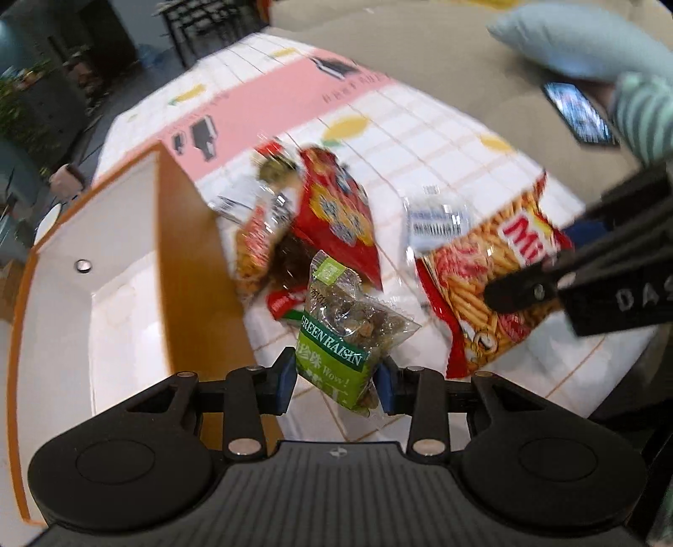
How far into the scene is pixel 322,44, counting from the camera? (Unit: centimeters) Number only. 58.7
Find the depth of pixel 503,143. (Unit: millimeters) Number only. 301
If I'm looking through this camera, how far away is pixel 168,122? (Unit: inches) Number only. 21.4
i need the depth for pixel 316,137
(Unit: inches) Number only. 14.6
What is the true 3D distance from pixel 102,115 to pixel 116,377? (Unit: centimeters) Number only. 382.9
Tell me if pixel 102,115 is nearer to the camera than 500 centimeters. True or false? True.
